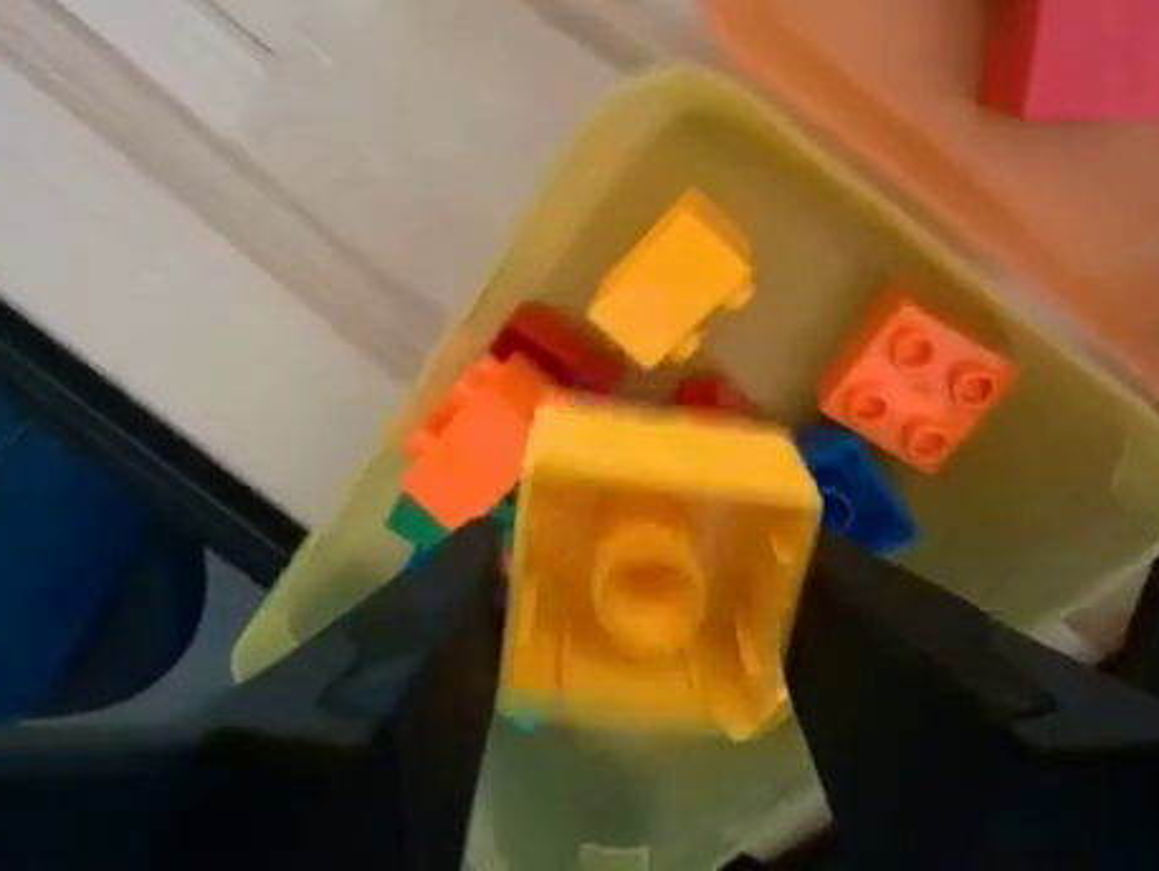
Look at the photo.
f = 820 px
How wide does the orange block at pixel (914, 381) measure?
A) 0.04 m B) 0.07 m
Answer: A)
